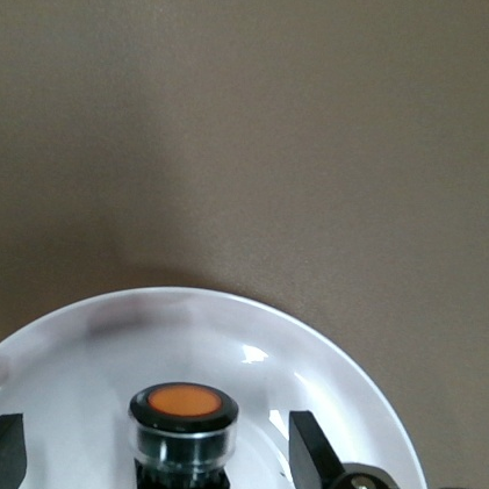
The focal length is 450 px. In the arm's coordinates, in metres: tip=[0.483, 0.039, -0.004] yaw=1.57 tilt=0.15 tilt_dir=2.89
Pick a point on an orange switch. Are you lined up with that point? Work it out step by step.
Orange switch: at (184, 424)
Where the gripper would land: (156, 420)
Offset right in the image ≈ 0.009 m
Offset up in the image ≈ 0.011 m
Image right, in the arm's axes = (cos(yaw), sin(yaw)) = (cos(1.57), sin(1.57)) = (0.001, 1.000)
Image up, in the arm's axes = (-sin(yaw), cos(yaw)) = (-1.000, 0.001)
Move = offset right × image right + offset up × image up = 0.009 × (0.001, 1.000) + 0.011 × (-1.000, 0.001) = (-0.011, 0.009) m
Goal = tip + move = (0.483, 0.039) + (-0.011, 0.009) = (0.472, 0.048) m
Distance to move = √((-0.011)² + 0.009²) = 0.014 m
Lined up (within 0.02 m)? 0.014 < 0.02, so yes
